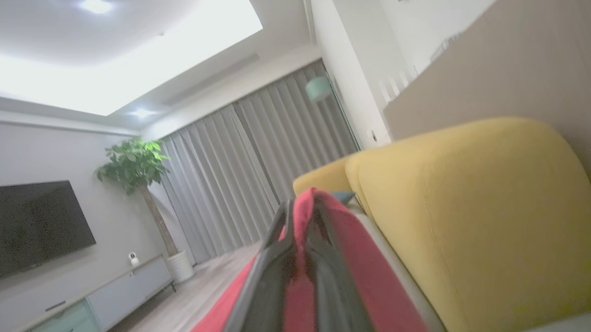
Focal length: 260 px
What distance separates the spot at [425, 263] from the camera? About 53.0 centimetres from the camera.
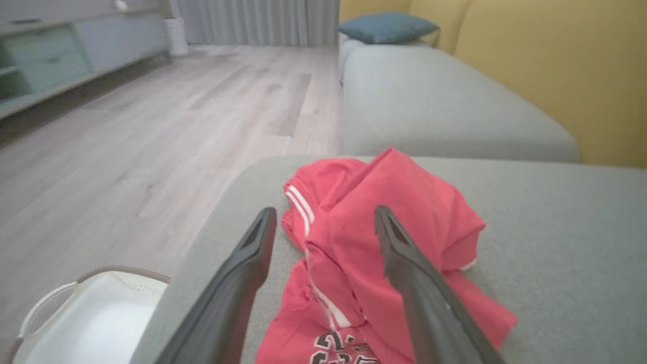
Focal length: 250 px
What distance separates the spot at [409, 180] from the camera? About 17.6 centimetres from the camera.
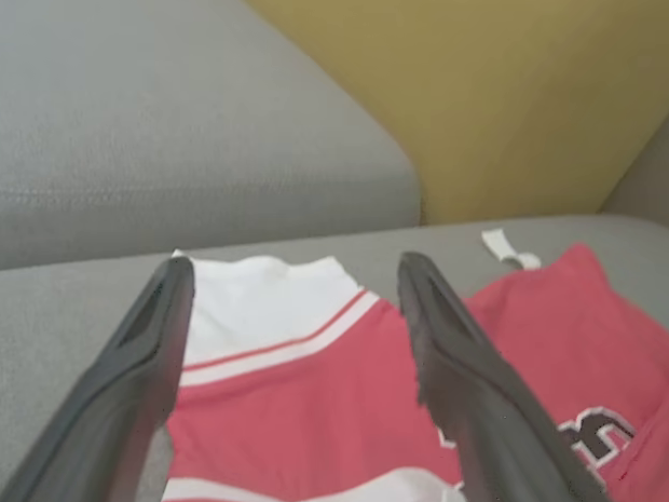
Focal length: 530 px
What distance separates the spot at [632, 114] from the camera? About 70.6 centimetres from the camera.
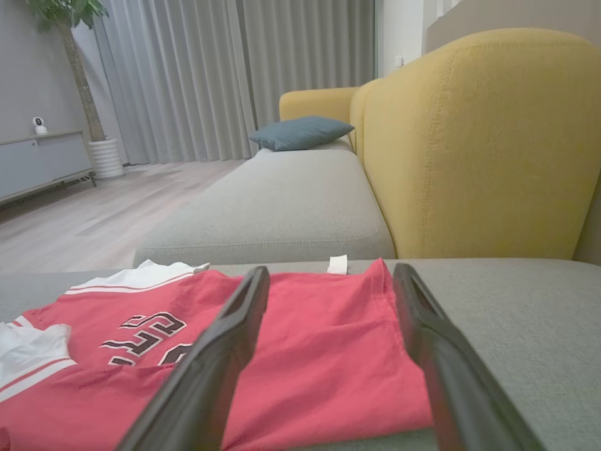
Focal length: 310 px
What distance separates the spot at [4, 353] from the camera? About 27.3 centimetres from the camera.
